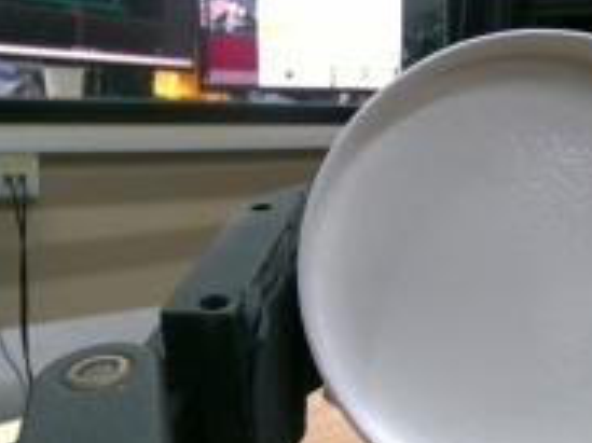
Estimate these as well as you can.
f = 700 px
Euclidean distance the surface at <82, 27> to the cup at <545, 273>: 184 cm
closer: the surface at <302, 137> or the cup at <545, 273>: the cup at <545, 273>
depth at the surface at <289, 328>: 9 cm
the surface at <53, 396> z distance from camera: 7 cm
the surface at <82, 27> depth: 179 cm
